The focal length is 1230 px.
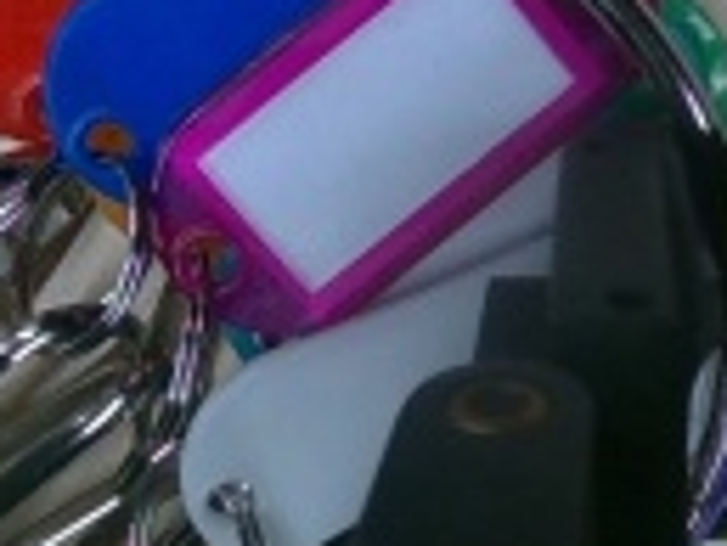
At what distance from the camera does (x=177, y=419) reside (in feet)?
0.355

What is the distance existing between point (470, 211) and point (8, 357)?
0.053m

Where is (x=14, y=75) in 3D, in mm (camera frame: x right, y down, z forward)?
(-30, -18, 114)

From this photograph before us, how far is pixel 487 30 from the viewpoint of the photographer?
9.2cm

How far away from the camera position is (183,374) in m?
0.116

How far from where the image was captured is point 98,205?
11.7 cm

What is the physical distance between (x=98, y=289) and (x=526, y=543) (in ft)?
0.239

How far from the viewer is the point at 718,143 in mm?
88

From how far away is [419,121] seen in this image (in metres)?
0.102

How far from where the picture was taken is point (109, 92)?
0.106m

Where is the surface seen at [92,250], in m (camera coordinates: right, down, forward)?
(-0.025, -0.003, 0.122)

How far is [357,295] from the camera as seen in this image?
0.093 meters

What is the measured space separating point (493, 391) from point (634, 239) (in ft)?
0.050

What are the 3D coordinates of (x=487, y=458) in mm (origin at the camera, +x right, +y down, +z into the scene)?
(7, 10, 64)

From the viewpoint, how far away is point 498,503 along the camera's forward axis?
6.2cm
